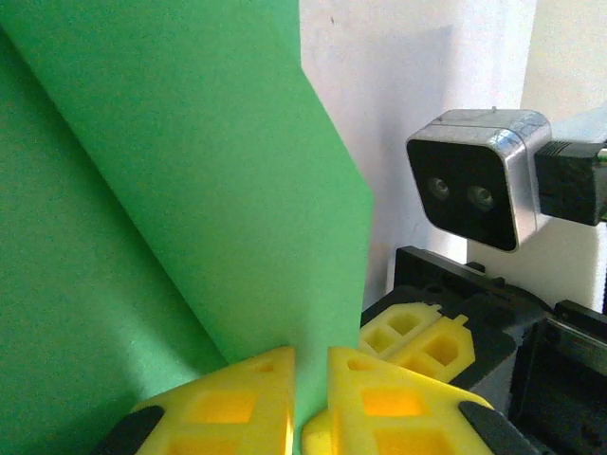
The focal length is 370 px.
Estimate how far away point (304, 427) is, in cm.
11.1
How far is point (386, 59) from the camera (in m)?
0.145
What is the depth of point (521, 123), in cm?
11.3
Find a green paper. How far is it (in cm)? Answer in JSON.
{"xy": [201, 120], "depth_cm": 6.2}
